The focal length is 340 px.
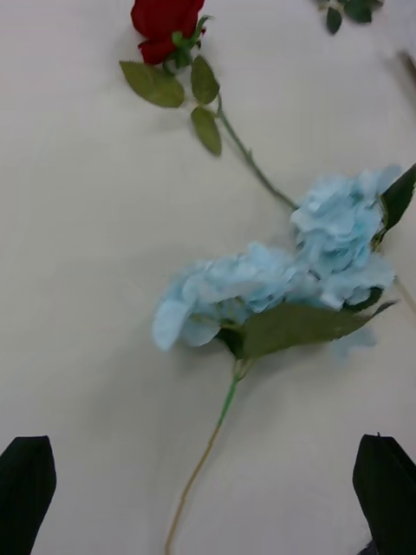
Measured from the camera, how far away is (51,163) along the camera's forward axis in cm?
32.9

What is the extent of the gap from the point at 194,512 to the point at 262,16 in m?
0.600

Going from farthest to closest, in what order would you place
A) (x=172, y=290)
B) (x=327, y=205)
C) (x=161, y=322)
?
(x=327, y=205) > (x=172, y=290) > (x=161, y=322)

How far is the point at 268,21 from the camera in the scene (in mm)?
468

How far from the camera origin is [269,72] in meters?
0.445

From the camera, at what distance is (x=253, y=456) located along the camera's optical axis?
32.1 cm

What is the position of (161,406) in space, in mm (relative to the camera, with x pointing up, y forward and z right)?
(-117, 307, -40)

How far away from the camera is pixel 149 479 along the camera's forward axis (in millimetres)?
290

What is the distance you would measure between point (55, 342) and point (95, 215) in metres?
0.124

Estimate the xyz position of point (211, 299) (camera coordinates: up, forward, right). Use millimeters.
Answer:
(-16, 242, 4)

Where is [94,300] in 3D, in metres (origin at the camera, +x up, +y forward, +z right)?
(-0.021, 0.311, -0.102)

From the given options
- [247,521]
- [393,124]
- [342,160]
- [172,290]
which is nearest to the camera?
[172,290]

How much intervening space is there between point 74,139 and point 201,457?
332 mm

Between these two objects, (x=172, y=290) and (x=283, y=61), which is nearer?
(x=172, y=290)

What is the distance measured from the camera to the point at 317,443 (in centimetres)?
34.4

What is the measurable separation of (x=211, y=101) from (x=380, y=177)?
0.202 meters

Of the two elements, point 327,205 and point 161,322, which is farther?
point 327,205

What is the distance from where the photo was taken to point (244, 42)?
44.4 cm

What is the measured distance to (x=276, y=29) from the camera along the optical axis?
0.469 m

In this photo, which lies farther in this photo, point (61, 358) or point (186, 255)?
point (186, 255)

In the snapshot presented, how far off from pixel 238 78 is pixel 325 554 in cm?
53.2

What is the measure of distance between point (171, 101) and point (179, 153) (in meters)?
0.065

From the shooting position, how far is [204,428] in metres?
0.313
